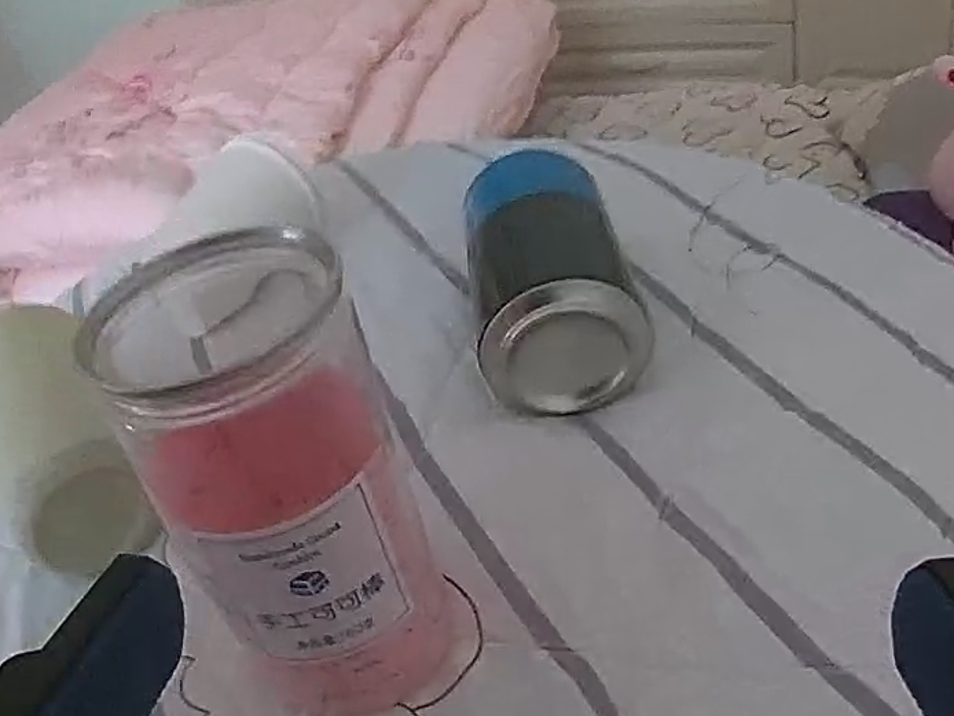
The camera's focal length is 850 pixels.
(1) Imagine walking toward the camera from a point far beyond both objects along its line of sight. Which would you reach first, the white paper cup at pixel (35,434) or the jar?
Solution: the white paper cup
(2) In a horizontally flipped copy of this photo, which side would the white paper cup be on compared with the jar, right or left?
Solution: right
(3) Which direction should the jar be nudged, left or right, to bring it sideways toward the white paper cup in the picture?
Solution: left
(4) If depth keying removed only the more distant of the jar and the white paper cup, would the white paper cup disappear from the picture?
Solution: yes
